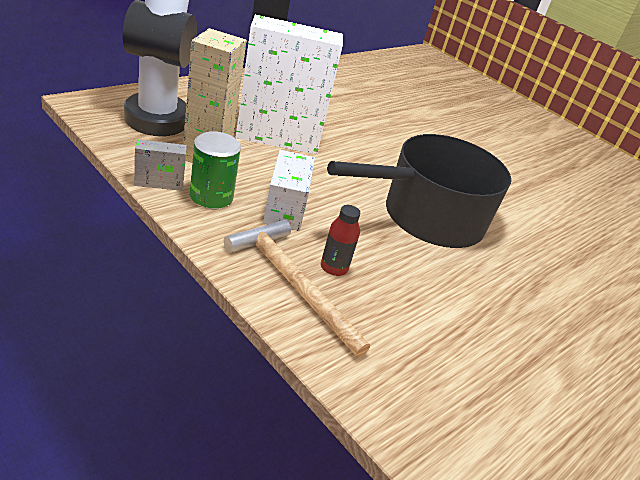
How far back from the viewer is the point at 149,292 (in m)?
1.778

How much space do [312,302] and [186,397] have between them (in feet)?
2.604

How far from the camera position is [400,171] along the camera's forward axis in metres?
1.007

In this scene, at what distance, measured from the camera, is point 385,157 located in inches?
50.40

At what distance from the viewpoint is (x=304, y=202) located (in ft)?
3.225

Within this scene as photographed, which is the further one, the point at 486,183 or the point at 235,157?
the point at 486,183

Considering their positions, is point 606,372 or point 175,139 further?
point 175,139

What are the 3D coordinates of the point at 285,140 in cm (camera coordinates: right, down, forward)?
(-6.9, -19.8, 121.3)

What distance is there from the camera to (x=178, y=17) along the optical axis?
1059mm

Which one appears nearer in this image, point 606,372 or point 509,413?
point 509,413

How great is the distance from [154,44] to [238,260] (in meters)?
0.426

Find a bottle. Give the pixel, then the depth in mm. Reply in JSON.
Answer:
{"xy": [341, 241], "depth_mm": 908}

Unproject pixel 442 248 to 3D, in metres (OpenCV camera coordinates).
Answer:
(0.214, 0.015, 1.065)

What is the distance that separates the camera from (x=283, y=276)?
0.923 meters

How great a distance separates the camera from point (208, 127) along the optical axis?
3.482 feet

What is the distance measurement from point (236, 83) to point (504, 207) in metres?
0.577

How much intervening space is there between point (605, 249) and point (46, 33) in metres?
2.810

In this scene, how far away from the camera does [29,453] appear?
1332 mm
